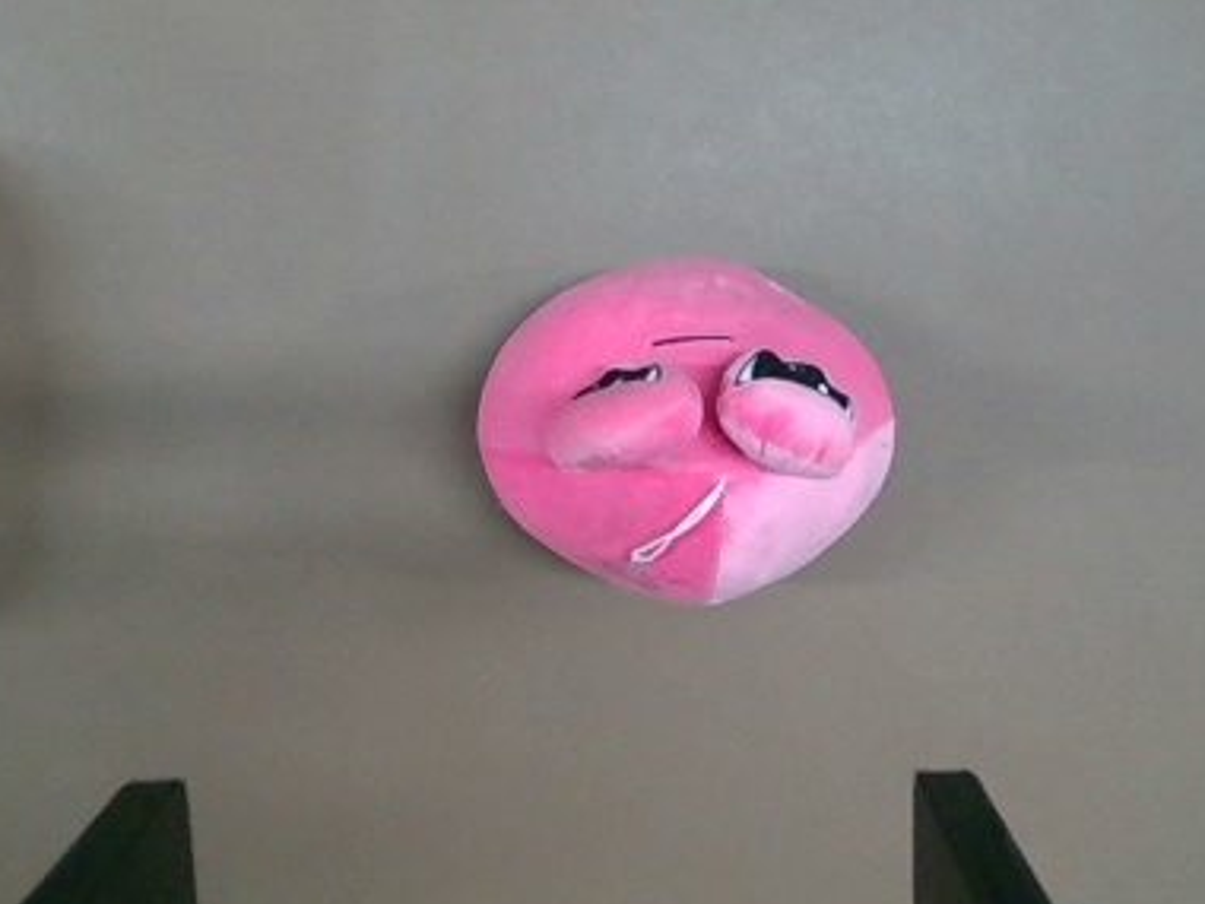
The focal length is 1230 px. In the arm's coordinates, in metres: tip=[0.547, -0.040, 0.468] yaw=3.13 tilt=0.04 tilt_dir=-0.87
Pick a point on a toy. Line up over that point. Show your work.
Toy: at (686, 426)
Spot straight below the gripper: (618, 444)
Gap right in the picture: about 0.025 m
Gap up in the picture: about 0.006 m
Picture right, in the arm's axes = (cos(yaw), sin(yaw)) = (cos(3.13), sin(3.13)) = (-1.000, 0.012)
Picture up, in the arm's axes = (-sin(yaw), cos(yaw)) = (-0.012, -1.000)
Move = gap right * picture right + gap up * picture up = 0.025 * (-1.000, 0.012) + 0.006 * (-0.012, -1.000) = (-0.025, -0.006) m
Target = tip + move = (0.547, -0.040) + (-0.025, -0.006) = (0.522, -0.046) m
Distance to move = sqrt((-0.025)^2 + (-0.006)^2) = 0.026 m
Lined up already (within 0.02 m)? 0.026 >= 0.02, so no
